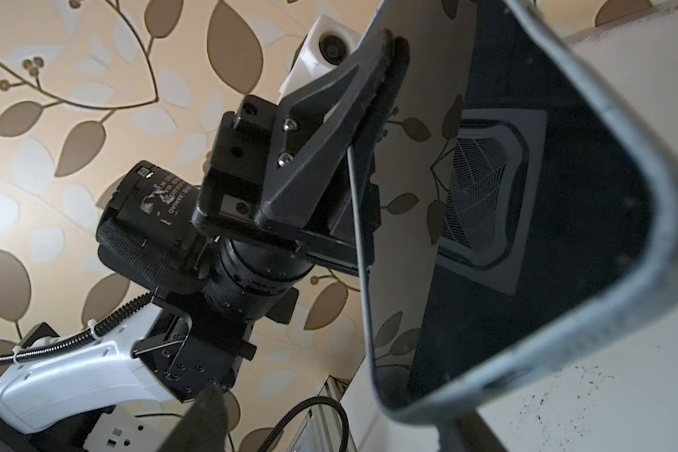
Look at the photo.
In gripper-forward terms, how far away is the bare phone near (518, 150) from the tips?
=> Approximately 0.4 in.
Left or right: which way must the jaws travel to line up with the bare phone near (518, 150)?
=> Hmm, right.
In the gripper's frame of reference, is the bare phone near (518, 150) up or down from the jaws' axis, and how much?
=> It's 2.4 in up.
